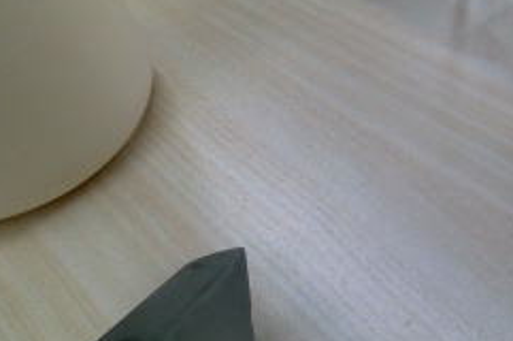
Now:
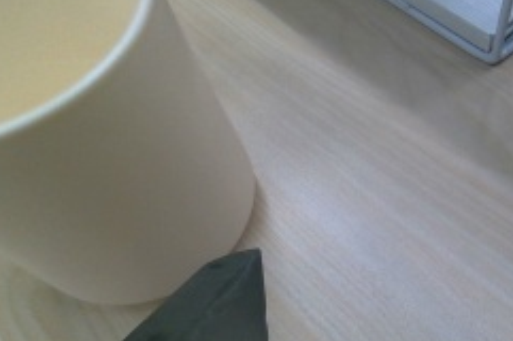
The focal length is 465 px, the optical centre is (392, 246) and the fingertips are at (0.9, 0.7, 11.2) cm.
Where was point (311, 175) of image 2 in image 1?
[235, 69]
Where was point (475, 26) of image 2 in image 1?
out of view
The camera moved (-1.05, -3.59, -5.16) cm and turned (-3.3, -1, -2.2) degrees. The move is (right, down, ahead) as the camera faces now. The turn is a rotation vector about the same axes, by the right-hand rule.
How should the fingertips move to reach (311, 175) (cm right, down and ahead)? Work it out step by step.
Match in image 1: (235, 69)
Lens distortion: small
Corrected for the turn = (235, 69) rotated by (3.3, 1, 2.2) degrees = (248, 33)
Parallax in y = 33 − 175 = -142 px
Pixels from centre = 33 − 246 = -213 px
Depth = (focal length × move down − pixels from centre × move ahead) / parallax = (465 × (-3.59) − (-213) × (-5.16)) / (-142) = (-1669.35 − 1099.08) / (-142) = -2768.43 / (-142) = 19.5 cm
Right of the camera = (x − centre x) × depth / focal length = (311 − 392) × 19.5 / 465 = -3.4 cm
Down from the camera = (y − centre y) × depth / focal length = (175 − 246) × 19.5 / 465 = -3.0 cm
From the fingertips = (right, down, depth) − fingertips = (-3.4, -3.0, 19.5) − (0.9, 0.7, 11.2) = (-4.3, -3.7, 8.3) cm
If I closed now, would that point be between the fingertips? no
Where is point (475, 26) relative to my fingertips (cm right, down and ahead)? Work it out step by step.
Match in image 1: out of view, so can't triangulate
Depth by eye ≈ 20.7 cm
Right of the camera = (x − centre x) × depth / focal length = (475 − 392) × 20.7 / 465 = 3.7 cm
Down from the camera = (y − centre y) × depth / focal length = (26 − 246) × 20.7 / 465 = -9.8 cm
From the fingertips = (right, down, depth) − fingertips = (3.7, -9.8, 20.7) − (0.9, 0.7, 11.2) = (2.8, -10.5, 9.5) cm
If I closed now, would that point be between the fingertips? no
